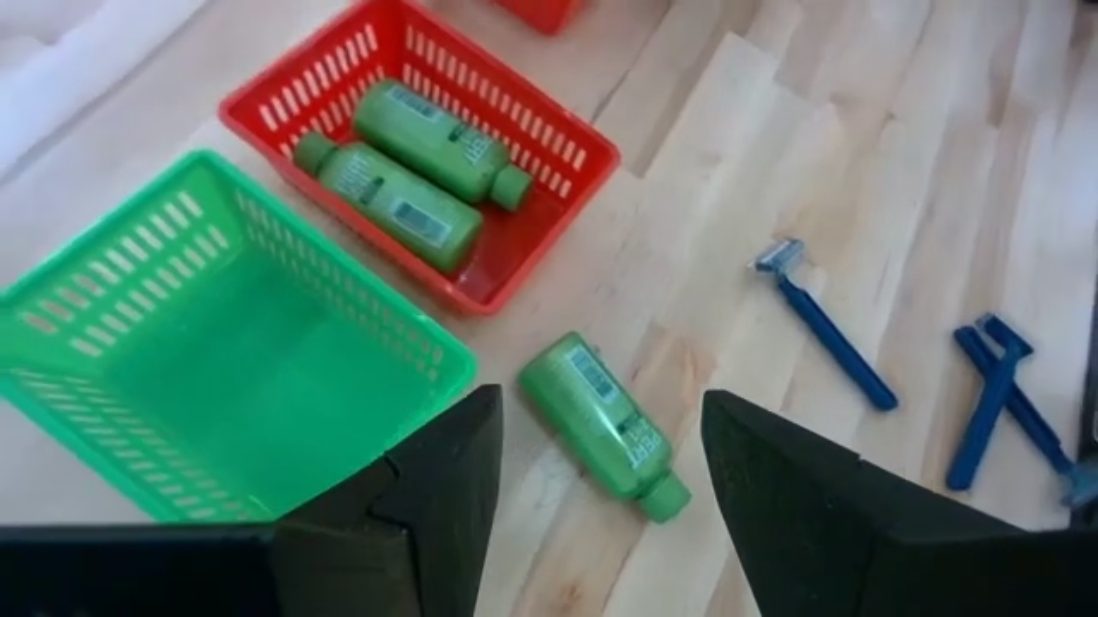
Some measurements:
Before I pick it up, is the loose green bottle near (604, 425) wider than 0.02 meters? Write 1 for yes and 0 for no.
1
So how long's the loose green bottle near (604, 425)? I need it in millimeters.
I make the loose green bottle near (604, 425) about 98 millimeters.
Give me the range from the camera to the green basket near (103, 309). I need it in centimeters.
It's roughly 23.4 centimeters from the lens.
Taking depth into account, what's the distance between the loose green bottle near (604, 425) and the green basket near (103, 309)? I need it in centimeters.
approx 22.3 centimeters
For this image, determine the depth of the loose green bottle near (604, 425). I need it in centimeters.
Around 25.5 centimeters.
